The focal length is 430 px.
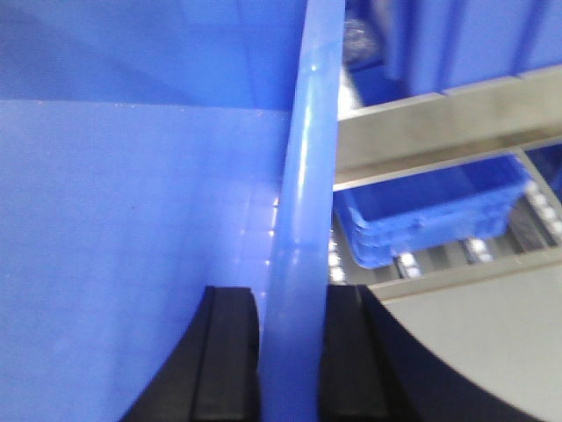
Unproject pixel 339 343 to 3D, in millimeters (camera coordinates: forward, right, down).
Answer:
(88, 12, 30)

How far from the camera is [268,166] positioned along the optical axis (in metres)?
0.33

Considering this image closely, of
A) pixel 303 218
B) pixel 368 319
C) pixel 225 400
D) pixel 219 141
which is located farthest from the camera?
pixel 219 141

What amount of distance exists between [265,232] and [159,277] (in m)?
0.08

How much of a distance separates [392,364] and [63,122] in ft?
1.19

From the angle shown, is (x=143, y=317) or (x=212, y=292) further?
(x=143, y=317)

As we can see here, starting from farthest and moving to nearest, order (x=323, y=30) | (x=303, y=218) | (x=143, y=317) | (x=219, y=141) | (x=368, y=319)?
1. (x=219, y=141)
2. (x=143, y=317)
3. (x=323, y=30)
4. (x=303, y=218)
5. (x=368, y=319)

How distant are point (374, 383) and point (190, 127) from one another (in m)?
0.30

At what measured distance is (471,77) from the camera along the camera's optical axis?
37.4cm

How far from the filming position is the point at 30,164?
0.35m

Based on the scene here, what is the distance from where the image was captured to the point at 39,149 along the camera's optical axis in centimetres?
35.7

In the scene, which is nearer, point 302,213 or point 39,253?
point 302,213

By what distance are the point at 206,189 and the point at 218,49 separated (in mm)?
100

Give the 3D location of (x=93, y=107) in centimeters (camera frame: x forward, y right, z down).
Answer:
(37.3, -15.8, -7.5)

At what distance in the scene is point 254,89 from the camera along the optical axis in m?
0.34

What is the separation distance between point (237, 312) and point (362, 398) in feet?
0.11

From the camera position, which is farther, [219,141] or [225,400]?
[219,141]

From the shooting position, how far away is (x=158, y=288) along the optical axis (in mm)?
287

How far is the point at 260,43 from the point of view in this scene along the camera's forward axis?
293 millimetres

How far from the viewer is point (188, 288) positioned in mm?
288

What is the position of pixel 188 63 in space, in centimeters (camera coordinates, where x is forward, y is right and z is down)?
(31.8, -6.6, -9.6)

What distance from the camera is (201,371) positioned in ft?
0.26

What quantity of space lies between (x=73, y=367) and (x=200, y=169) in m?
0.15
